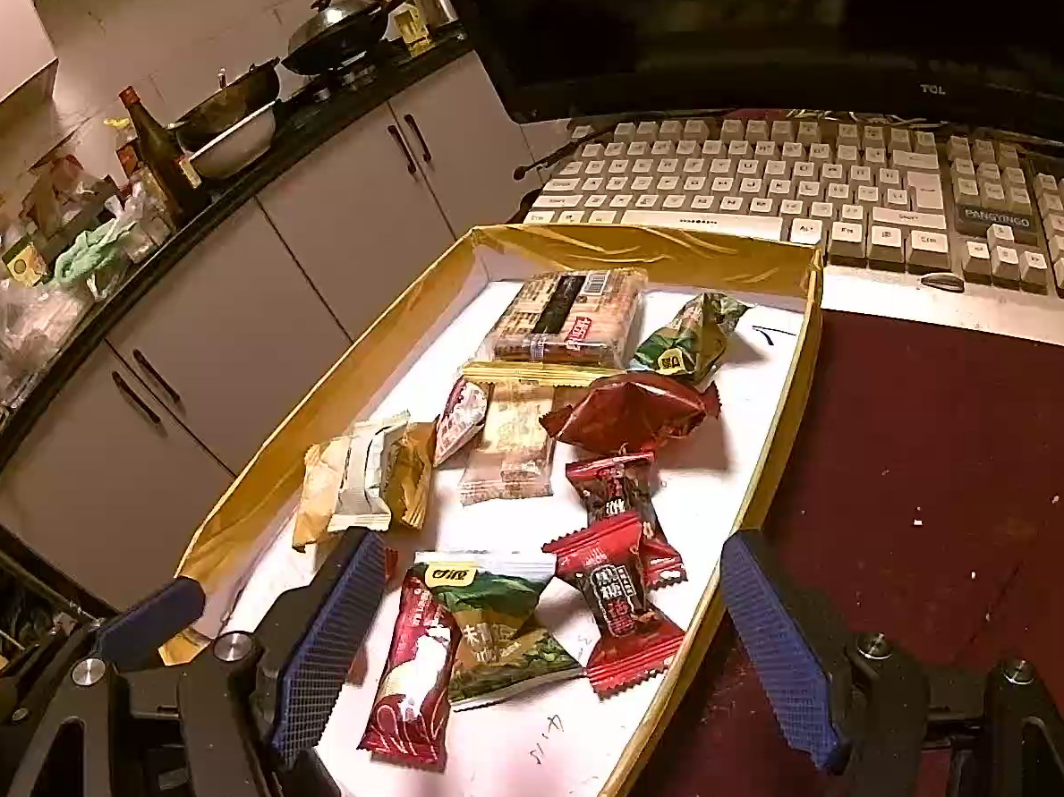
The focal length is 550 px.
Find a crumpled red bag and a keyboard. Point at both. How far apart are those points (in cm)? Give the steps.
Crumpled red bag: at (634, 413), depth ≈ 21.6 cm
Keyboard: at (804, 185), depth ≈ 29.1 cm
Offset in the image plane ≈ 17.7 cm
Depth offset = 29.1 - 21.6 = 7.5 cm
Total distance = √(offset in the image plane² + depth offset²) = √(17.7² + 7.5²) = 19.2 cm
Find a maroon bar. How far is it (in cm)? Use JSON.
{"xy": [410, 668], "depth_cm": 18.1}
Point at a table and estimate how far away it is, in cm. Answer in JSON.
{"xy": [983, 535], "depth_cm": 15.6}
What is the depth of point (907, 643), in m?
0.143
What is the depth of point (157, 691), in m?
0.064
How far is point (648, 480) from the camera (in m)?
0.213
